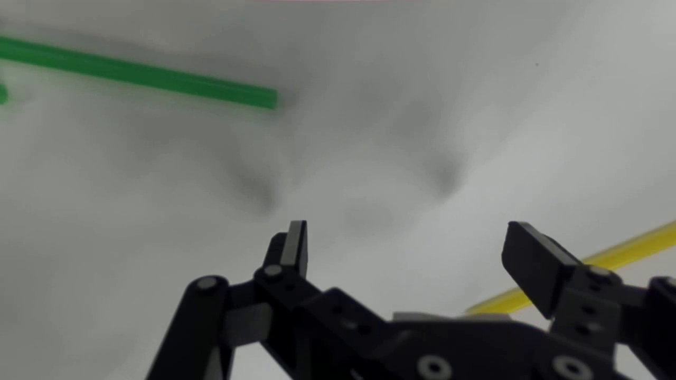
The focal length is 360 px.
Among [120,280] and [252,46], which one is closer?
[252,46]

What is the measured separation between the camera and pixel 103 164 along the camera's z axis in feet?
0.520

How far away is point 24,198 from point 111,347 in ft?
0.312

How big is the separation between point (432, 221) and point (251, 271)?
0.098m

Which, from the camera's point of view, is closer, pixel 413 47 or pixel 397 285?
pixel 413 47

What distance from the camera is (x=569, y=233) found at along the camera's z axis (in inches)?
7.79

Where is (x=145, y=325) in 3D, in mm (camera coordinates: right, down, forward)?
(-103, 75, 199)

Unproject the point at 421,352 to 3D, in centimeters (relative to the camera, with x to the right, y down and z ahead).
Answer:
(1.8, 3.3, 7.4)

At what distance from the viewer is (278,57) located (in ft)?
0.479

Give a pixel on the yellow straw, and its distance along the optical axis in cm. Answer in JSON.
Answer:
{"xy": [634, 248], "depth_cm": 20.0}

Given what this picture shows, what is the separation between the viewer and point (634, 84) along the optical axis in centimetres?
16.4

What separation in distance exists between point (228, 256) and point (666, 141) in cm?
22.5

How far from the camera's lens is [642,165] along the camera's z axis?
0.601ft

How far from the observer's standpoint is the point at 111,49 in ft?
0.457

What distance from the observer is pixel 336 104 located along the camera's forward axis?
15.6 centimetres

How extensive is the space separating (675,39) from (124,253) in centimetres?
27.0

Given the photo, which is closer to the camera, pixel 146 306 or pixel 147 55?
pixel 147 55

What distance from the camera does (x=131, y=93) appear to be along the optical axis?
147mm
